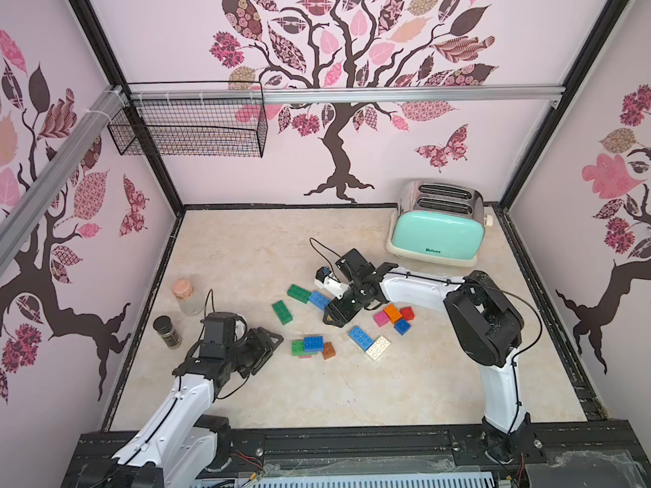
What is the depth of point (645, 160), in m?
0.73
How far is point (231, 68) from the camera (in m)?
0.90
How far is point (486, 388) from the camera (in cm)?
61.4
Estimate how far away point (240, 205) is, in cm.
127.3
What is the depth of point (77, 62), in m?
0.81
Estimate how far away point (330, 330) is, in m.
0.93
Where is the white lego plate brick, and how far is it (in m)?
(377, 347), 0.886 m
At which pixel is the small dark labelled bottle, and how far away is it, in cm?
(163, 324), 83.8 cm
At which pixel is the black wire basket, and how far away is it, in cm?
(227, 130), 83.2 cm
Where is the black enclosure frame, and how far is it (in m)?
(88, 475), 0.405 m
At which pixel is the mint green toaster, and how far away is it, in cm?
(441, 223), 95.7 cm
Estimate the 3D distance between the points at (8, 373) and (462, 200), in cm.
108.2
